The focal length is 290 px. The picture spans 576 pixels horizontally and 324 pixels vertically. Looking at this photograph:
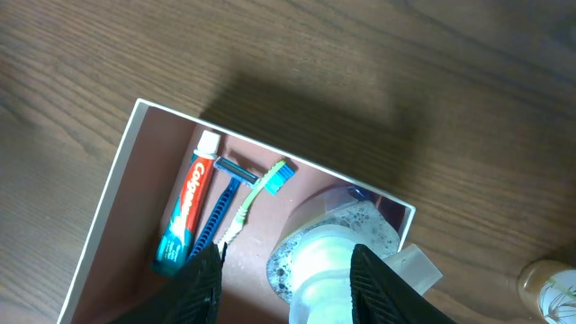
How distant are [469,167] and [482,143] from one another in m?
0.023

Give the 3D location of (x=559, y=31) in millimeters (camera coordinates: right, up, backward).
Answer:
(224, 105, -237)

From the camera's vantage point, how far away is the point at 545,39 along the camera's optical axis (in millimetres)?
239

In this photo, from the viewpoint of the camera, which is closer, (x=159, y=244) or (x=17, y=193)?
(x=159, y=244)

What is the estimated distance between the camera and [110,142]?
0.299 metres

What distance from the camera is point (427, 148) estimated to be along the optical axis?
0.253m

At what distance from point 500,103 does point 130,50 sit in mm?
350

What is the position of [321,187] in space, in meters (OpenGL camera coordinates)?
(0.033, -0.024, -0.262)

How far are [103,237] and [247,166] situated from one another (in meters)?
0.126

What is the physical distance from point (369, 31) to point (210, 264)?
0.820ft

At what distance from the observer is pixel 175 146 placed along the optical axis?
25.3 cm

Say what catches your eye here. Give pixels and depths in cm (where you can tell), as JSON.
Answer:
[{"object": "toothbrush", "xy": [245, 209], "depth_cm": 26.9}, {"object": "bottle", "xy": [333, 243]}, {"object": "container", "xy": [148, 171], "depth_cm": 22.9}, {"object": "razor", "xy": [220, 202], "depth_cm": 27.2}]

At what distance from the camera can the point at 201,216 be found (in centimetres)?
27.7

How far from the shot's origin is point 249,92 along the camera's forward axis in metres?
0.277

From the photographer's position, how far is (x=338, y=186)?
25.2cm

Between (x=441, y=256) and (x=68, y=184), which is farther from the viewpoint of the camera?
(x=68, y=184)

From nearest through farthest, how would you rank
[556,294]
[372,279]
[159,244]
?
1. [372,279]
2. [556,294]
3. [159,244]

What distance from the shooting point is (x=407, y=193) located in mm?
256
